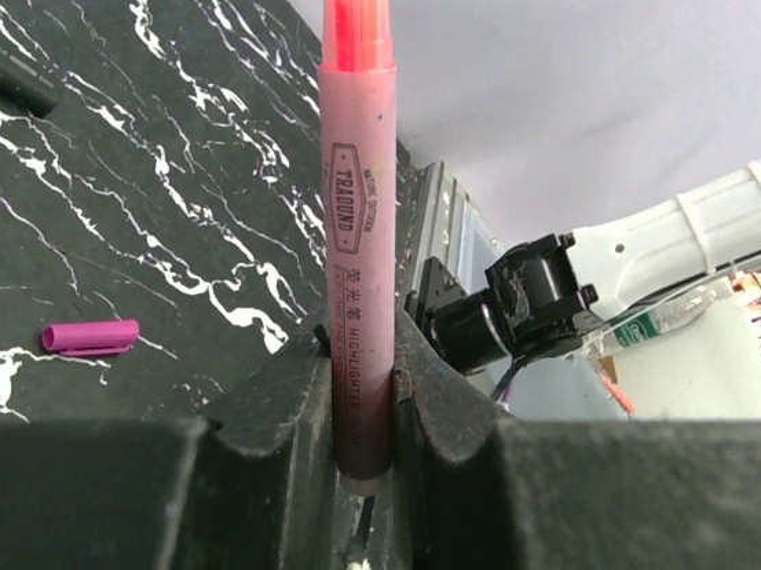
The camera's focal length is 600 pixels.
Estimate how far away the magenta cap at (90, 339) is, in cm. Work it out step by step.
Physical size ≈ 4.2 cm
Endpoints: (40, 343), (139, 336)
Size in pixels = √((139 - 40)² + (343 - 336)²) = 99 px
Depth = focal length × physical size / size in pixels = 600 × 4.2 / 99 = 25.5 cm
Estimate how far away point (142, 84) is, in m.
0.382
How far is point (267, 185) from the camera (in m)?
0.442
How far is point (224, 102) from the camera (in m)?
0.445
